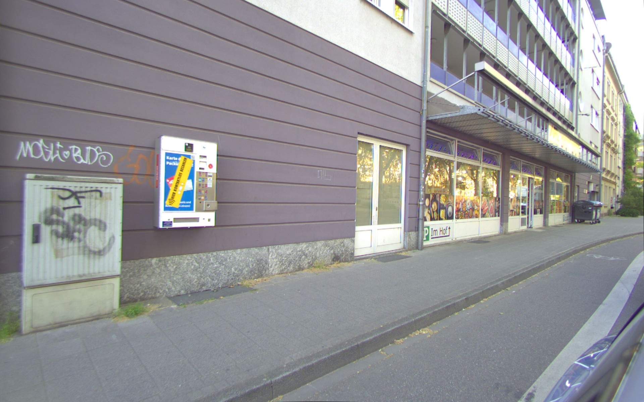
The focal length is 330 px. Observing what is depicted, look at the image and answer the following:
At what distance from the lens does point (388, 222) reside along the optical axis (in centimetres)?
754

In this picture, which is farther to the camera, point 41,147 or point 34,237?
point 41,147

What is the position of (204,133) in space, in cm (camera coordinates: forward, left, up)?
(440, 149, 81)

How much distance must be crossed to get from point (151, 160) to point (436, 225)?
7.37 m

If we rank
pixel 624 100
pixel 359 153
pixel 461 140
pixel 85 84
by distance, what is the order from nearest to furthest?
pixel 85 84, pixel 359 153, pixel 461 140, pixel 624 100

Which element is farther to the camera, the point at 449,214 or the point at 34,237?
the point at 449,214

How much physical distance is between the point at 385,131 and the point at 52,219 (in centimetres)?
585

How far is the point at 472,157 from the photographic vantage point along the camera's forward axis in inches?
498

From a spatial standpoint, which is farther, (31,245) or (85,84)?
(85,84)

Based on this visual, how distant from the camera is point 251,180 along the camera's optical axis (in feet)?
16.1

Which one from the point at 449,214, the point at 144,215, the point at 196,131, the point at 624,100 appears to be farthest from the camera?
the point at 624,100

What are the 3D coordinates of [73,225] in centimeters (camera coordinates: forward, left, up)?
(316, 232, -26)

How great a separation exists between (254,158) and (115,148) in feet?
5.90

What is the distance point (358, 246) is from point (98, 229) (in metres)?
4.65

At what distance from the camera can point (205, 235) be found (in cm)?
443

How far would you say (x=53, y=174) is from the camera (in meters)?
3.07

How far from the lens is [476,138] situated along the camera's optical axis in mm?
10487

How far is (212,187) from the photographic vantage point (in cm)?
422

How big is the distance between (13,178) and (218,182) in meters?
2.07

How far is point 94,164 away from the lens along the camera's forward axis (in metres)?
3.55

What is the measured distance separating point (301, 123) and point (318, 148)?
54 cm

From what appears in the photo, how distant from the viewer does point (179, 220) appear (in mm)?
3932

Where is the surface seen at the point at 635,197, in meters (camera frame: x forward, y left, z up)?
(33.84, -32.28, -0.07)
